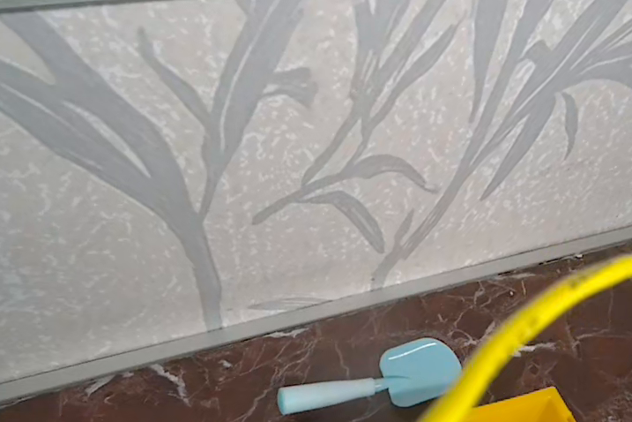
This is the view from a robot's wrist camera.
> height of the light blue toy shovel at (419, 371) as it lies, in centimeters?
3.3 centimeters
